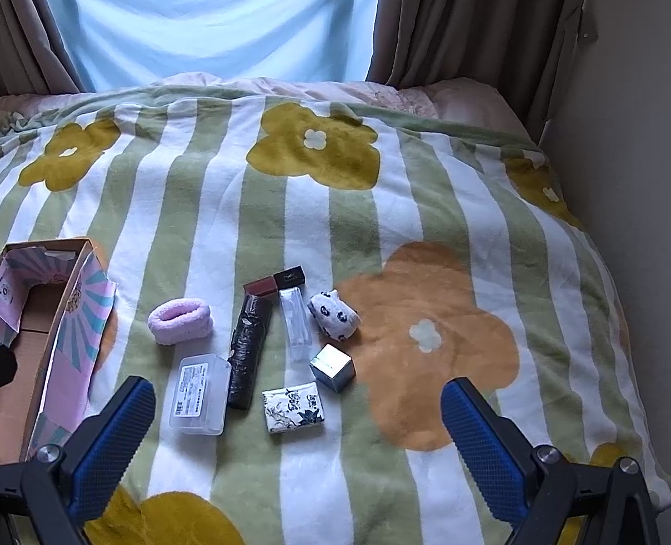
closest to lens, the spot at pixel (189, 185) or the spot at pixel (427, 121): spot at pixel (189, 185)
distance camera to the spot at pixel (204, 366) (centimeters): 34.1
line length the spot at pixel (189, 185) to the spot at pixel (104, 38) (centimeters): 86.7
the spot at pixel (511, 258) distance to camera (centimeters): 47.9
closer to camera (the spot at pixel (104, 38) vs the spot at pixel (89, 453)): spot at pixel (89, 453)
the spot at pixel (208, 311) depth (from camera) (centimeters): 38.5
the spot at pixel (208, 311) → the spot at pixel (427, 121) length (centimeters): 63.6
